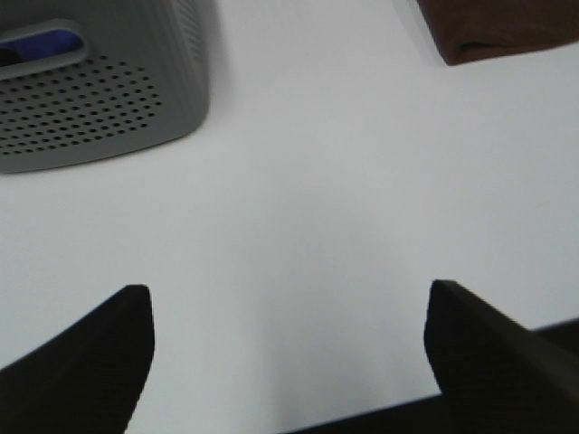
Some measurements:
Left or right: where is the grey basket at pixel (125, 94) relative to the jaws?
Answer: left
What up/down adjustment of the end effector, in its own frame, centers it on the grey basket?
Answer: up 20 mm
tcp to the grey basket along the approach axis, how far
Answer: around 278 mm
